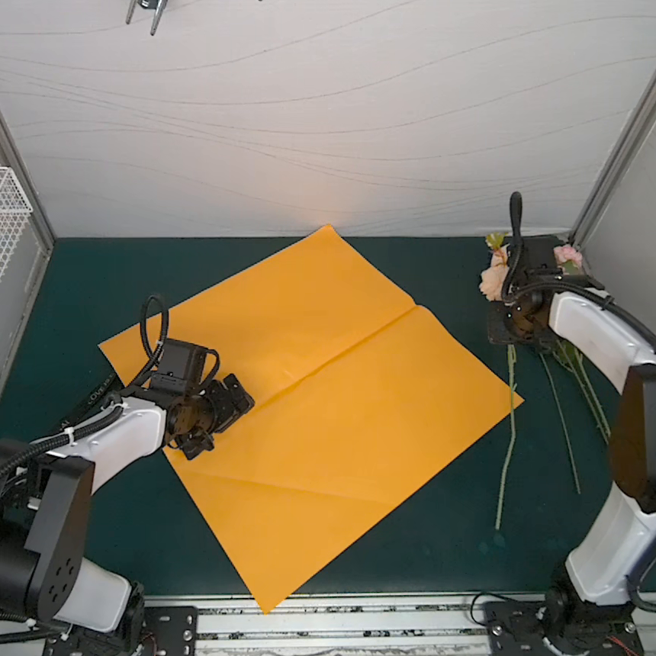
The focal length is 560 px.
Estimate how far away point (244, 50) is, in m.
0.937
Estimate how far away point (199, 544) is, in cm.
84.6
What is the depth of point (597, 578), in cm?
62.4
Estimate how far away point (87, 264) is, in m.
1.203
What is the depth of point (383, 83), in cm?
98.8
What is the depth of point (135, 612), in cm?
66.6
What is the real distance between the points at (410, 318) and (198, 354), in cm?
49.8
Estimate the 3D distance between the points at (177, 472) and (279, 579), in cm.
22.6
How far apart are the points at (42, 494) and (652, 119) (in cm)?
114.0
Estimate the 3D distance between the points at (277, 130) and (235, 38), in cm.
18.9
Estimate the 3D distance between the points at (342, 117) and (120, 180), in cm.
47.0
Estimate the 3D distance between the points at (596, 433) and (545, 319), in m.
0.378
